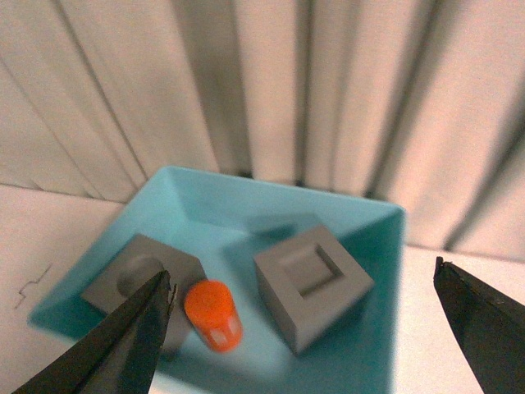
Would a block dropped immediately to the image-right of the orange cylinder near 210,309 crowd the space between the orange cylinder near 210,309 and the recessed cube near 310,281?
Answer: yes
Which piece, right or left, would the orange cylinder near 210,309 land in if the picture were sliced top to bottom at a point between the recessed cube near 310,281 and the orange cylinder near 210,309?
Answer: left
